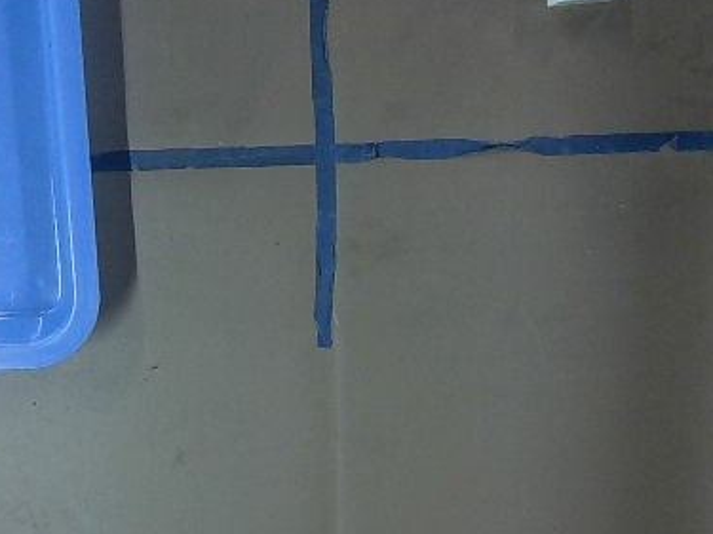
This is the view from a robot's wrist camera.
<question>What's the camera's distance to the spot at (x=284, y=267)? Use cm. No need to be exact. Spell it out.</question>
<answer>Forty-six centimetres</answer>
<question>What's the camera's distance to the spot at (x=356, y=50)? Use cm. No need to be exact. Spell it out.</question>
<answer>Forty-five centimetres</answer>
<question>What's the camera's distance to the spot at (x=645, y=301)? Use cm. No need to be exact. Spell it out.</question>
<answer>Forty-eight centimetres</answer>
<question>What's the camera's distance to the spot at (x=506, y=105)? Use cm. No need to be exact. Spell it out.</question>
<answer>Forty-six centimetres</answer>
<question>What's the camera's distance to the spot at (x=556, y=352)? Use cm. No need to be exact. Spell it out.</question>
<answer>Forty-eight centimetres</answer>
